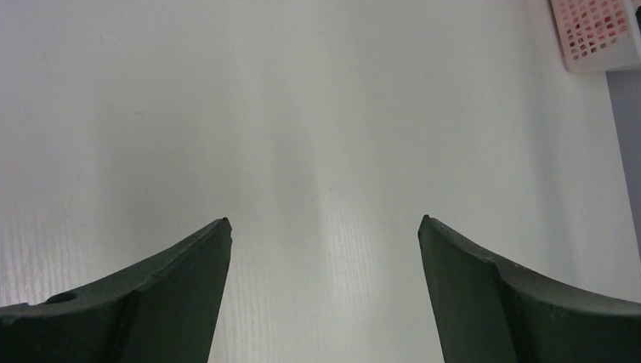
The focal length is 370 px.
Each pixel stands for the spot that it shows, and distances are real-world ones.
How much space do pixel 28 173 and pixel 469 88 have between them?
42.1 cm

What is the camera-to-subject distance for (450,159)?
397 mm

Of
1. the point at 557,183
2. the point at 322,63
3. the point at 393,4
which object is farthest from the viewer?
the point at 557,183

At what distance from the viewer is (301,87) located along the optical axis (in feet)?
1.030

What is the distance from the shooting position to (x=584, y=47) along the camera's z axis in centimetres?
53.1

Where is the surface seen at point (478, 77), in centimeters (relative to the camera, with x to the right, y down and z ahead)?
(19.3, -12.7, 44.4)

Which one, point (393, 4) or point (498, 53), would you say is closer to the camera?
point (393, 4)

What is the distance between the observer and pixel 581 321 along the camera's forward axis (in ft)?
0.176

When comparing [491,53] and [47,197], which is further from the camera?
[491,53]

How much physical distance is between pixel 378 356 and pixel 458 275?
247 mm

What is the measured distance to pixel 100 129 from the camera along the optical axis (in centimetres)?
23.5

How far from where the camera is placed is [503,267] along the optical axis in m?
0.092

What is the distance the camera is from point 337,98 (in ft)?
1.089

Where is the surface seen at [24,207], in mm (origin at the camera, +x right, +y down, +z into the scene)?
(-168, 14, 211)

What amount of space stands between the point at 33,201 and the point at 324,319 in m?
0.211

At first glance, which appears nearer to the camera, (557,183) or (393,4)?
(393,4)

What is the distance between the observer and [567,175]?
52.2cm

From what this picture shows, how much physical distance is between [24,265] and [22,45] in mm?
129

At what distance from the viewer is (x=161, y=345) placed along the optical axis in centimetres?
8.7

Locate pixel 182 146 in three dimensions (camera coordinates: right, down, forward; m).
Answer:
(-0.096, -0.024, 0.259)

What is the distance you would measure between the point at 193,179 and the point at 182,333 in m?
0.174

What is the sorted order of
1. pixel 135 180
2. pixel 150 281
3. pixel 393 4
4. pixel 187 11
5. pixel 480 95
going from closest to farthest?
1. pixel 150 281
2. pixel 135 180
3. pixel 187 11
4. pixel 393 4
5. pixel 480 95

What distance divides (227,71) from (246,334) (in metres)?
0.195
